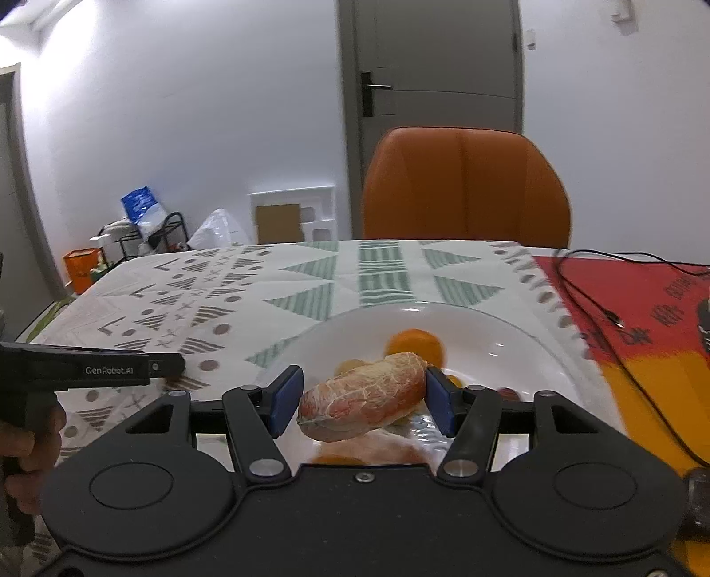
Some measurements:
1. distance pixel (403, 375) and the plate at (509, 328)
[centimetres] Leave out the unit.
13.9
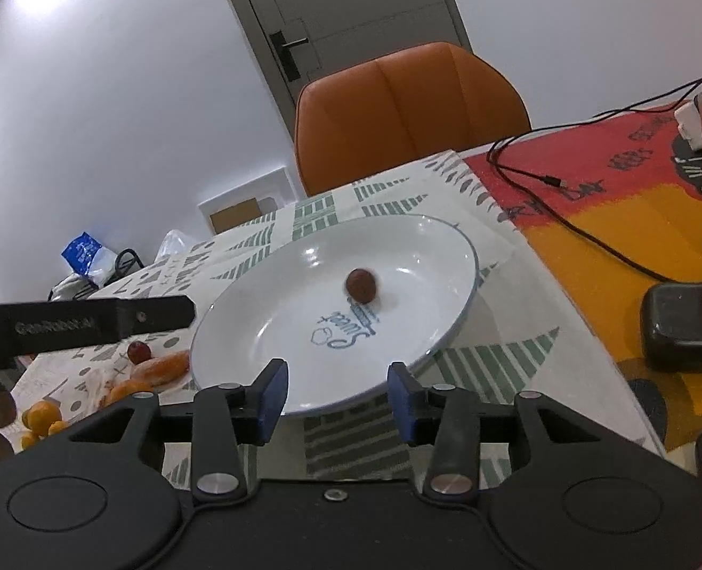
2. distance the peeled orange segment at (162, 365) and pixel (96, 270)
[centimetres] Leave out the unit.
177.1
